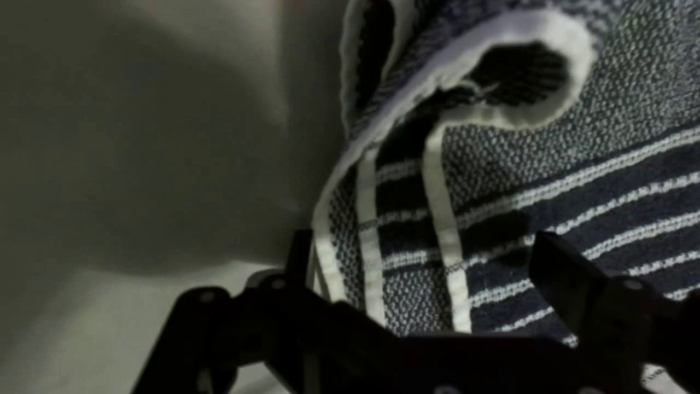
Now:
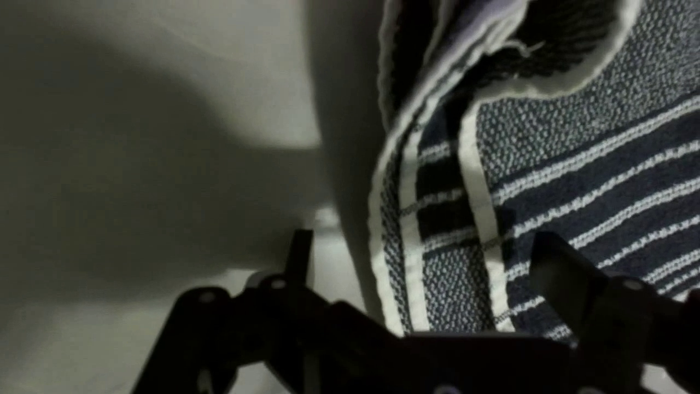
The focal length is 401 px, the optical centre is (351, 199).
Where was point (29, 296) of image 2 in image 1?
out of view
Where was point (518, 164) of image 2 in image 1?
[486, 189]
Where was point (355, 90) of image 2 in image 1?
[324, 103]
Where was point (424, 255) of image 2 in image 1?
[385, 272]
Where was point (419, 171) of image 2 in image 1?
[379, 186]
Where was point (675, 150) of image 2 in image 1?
[660, 184]
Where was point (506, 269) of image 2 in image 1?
[471, 295]
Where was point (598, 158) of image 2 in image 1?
[574, 187]
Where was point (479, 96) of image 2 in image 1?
[445, 117]
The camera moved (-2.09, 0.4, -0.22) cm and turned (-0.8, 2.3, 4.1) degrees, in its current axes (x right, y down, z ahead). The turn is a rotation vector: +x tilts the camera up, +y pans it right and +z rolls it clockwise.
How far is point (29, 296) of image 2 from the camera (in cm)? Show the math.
Match in image 1: out of view, so can't triangulate
Depth by eye ≈ 13.3 cm
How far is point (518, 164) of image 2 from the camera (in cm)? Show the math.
Match in image 1: (486, 189)
Lens distortion: small
Corrected for the turn = (486, 189) rotated by (0.8, -2.3, -4.1) degrees = (467, 175)
Disparity in x = 467 - 518 = -51 px
Pixels from centre = 467 - 351 = 116 px
Depth = (focal length × move right - pixels from centre × move ahead) / disparity = (401 × (-2.09) - 116 × (-0.22)) / (-51) = (-838.09 - (-25.52)) / (-51) = -812.57 / (-51) = 15.9 cm
